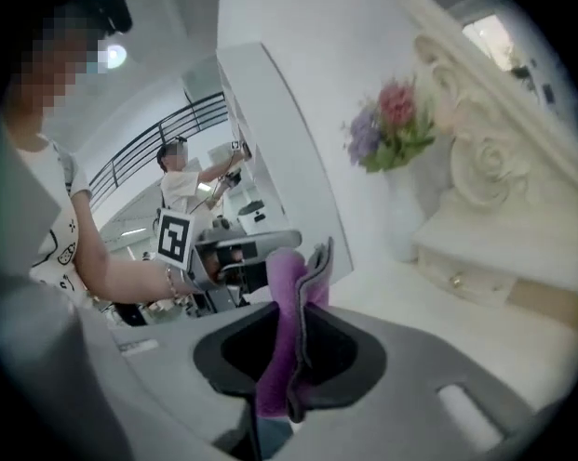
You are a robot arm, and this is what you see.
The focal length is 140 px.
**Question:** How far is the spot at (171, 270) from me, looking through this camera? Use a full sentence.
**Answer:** The range from the camera to the spot at (171, 270) is 166 millimetres.

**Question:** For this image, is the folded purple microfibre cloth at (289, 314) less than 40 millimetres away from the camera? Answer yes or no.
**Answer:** No

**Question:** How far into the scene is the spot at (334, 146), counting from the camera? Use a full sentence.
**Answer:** From where the picture was taken, the spot at (334, 146) is about 504 millimetres away.

